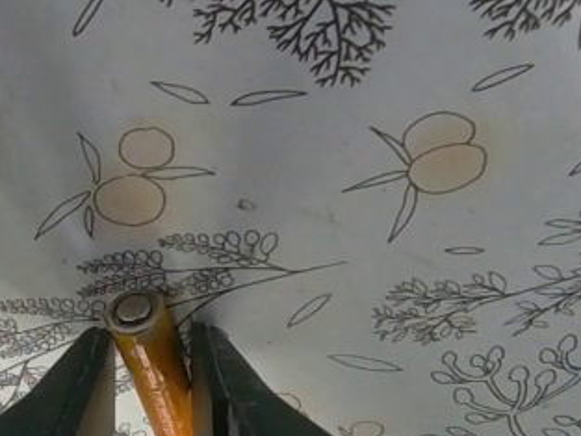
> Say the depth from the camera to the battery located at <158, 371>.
14.5 centimeters
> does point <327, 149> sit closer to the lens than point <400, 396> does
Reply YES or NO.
YES
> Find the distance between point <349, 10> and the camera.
10.5 centimeters
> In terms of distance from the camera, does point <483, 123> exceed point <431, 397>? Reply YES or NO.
NO
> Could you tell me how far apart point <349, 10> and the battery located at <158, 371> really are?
7.4 centimeters
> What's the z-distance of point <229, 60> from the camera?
10.9 centimeters
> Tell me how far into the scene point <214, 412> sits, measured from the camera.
10.6 centimeters
